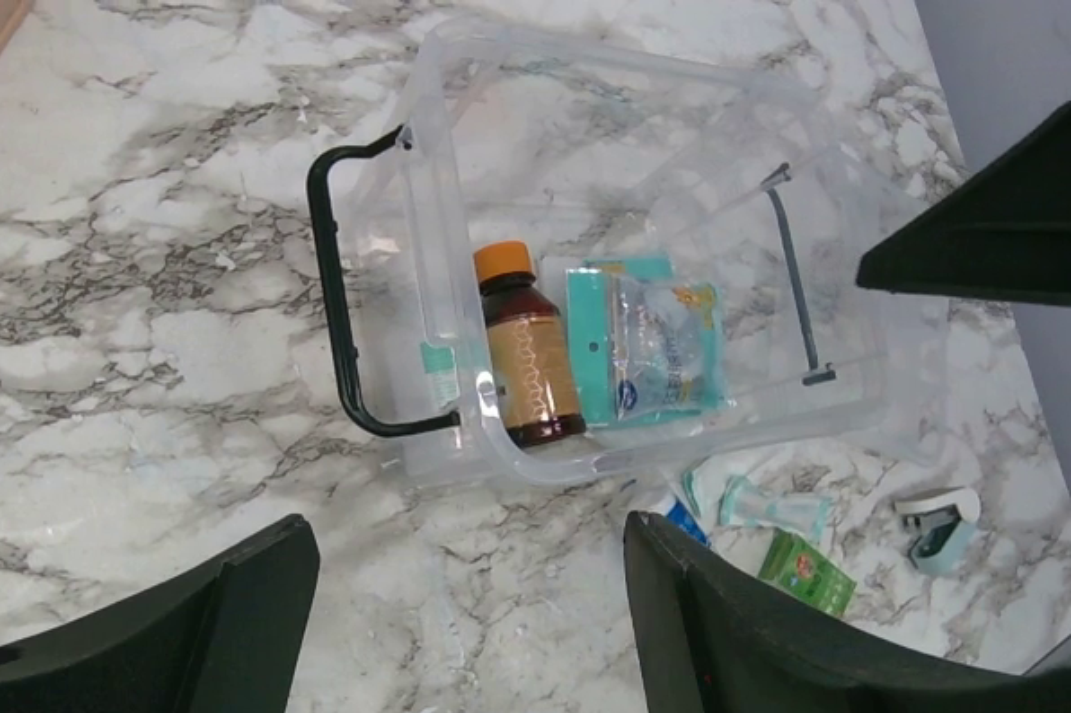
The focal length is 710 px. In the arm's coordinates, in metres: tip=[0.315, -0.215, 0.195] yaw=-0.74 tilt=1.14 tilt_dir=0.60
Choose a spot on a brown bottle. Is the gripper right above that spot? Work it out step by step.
Brown bottle: pixel (525, 331)
Going straight down, the gripper lands at: (298, 561)
Error right in the image ≈ 0.090 m
Error up in the image ≈ 0.105 m
Image right, in the arm's axes = (cos(yaw), sin(yaw)) = (cos(-0.74), sin(-0.74)) = (0.738, -0.674)
Image up, in the arm's axes = (-sin(yaw), cos(yaw)) = (0.674, 0.738)
Move = error right · image right + error up · image up = 0.090 · (0.738, -0.674) + 0.105 · (0.674, 0.738) = (0.137, 0.017) m
Target = tip + move = (0.315, -0.215) + (0.137, 0.017) = (0.452, -0.198) m
Distance to move = √(0.137² + 0.017²) = 0.138 m
Lined up (within 0.02 m)? 0.138 ≥ 0.02, so no
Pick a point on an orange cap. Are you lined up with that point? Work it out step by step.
Orange cap: pixel (502, 259)
Going straight down, the gripper lands at: (298, 561)
Error right in the image ≈ 0.082 m
Error up in the image ≈ 0.143 m
Image right, in the arm's axes = (cos(yaw), sin(yaw)) = (cos(-0.74), sin(-0.74)) = (0.738, -0.674)
Image up, in the arm's axes = (-sin(yaw), cos(yaw)) = (0.674, 0.738)
Move = error right · image right + error up · image up = 0.082 · (0.738, -0.674) + 0.143 · (0.674, 0.738) = (0.157, 0.050) m
Target = tip + move = (0.315, -0.215) + (0.157, 0.050) = (0.472, -0.165) m
Distance to move = √(0.157² + 0.050²) = 0.165 m
Lined up (within 0.02 m)? 0.165 ≥ 0.02, so no
